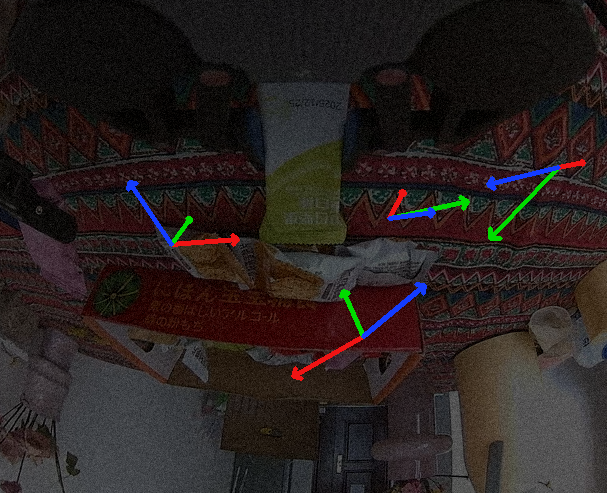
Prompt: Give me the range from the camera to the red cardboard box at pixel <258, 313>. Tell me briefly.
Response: 24.0 centimetres from the camera.

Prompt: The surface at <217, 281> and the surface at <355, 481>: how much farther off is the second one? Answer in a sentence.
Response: The surface at <355, 481> is farther by 314.7 centimetres.

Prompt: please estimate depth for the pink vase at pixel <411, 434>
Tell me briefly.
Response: 41.8 centimetres.

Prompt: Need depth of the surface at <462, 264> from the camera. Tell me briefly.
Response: Around 23.7 centimetres.

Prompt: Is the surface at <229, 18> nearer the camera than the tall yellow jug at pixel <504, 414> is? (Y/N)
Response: Y.

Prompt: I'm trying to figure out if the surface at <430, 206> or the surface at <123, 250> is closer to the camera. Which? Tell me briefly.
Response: Closer: the surface at <430, 206>

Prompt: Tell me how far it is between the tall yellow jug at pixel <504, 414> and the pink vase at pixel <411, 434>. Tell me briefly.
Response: About 18.5 centimetres, straight-line.

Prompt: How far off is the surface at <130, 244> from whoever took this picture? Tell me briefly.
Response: Looks like 25.3 centimetres.

